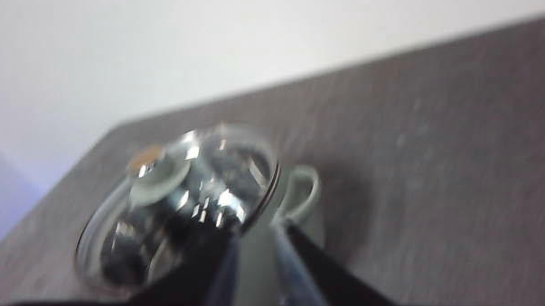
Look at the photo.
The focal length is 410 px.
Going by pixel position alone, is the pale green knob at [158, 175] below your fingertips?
no
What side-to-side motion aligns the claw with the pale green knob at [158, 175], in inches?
4.8 to the left
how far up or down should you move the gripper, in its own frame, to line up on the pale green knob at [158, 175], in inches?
5.1 down
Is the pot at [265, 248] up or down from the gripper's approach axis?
down
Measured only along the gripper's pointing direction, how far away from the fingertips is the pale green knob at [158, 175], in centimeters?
32.8
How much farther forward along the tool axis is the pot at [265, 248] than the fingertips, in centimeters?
19.8
